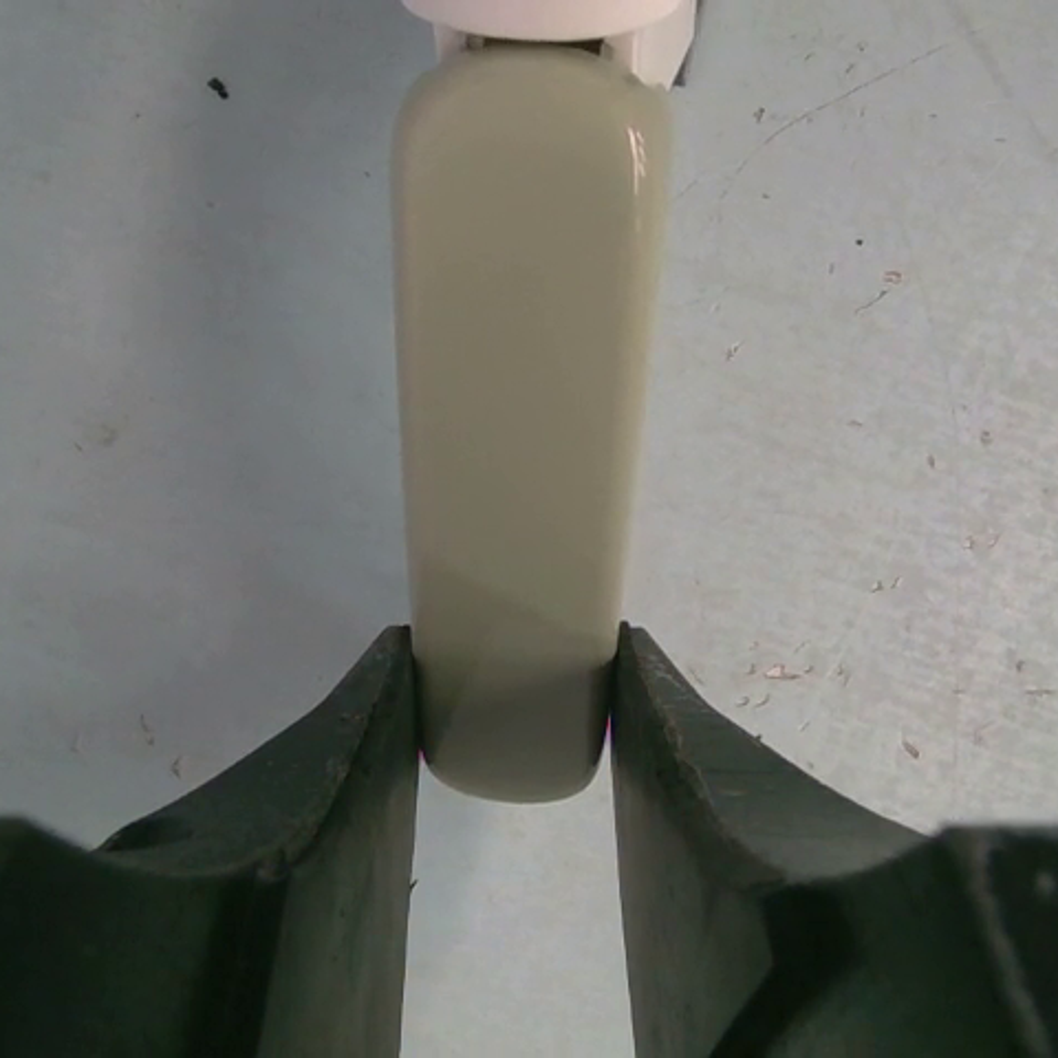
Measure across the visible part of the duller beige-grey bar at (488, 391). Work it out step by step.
Actual size ≈ 2.7 cm
Endpoints: (397, 384), (642, 405)
Size in the image = √((642 - 397)² + (405 - 384)²) = 246 px
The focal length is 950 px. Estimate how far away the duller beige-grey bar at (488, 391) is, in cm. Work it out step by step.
Depth = focal length · actual size / size in the image = 950 · 2.7 / 246 = 10.4 cm
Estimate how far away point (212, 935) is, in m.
0.050
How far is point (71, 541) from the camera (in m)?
0.176
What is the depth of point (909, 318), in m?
0.171
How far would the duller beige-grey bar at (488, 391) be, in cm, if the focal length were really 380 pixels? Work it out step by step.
Depth = focal length · actual size / size in the image = 380 · 2.7 / 246 = 4.2 cm
